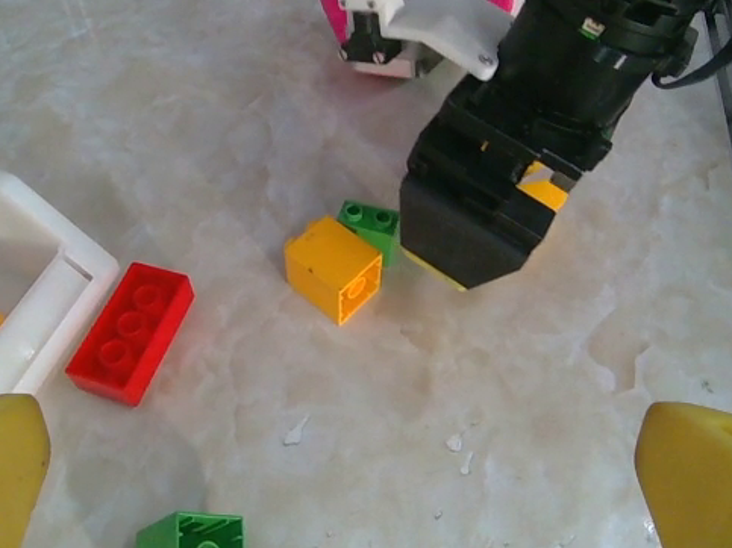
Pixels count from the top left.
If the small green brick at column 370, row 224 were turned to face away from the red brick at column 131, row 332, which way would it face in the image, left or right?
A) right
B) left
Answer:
A
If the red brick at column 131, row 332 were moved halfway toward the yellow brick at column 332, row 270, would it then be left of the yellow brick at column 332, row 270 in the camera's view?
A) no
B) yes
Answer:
B
